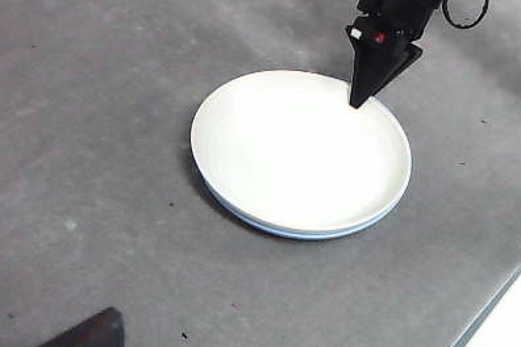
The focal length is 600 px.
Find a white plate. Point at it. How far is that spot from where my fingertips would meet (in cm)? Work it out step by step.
Where the fingertips would meet: pixel (351, 321), depth ≈ 12.3 cm
White plate: pixel (305, 164), depth ≈ 56.5 cm
Forward = object depth - fingertip depth = 56.5 - 12.3 = 44.2 cm
Right of the fingertips ≈ -4.0 cm
Down from the fingertips ≈ -4.2 cm
Distance = √(forward² + right² + down²) = √(44.2² + (-4.0)² + (-4.2)²) = 44.6 cm
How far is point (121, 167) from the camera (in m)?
0.536
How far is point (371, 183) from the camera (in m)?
0.562
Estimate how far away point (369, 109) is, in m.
0.612
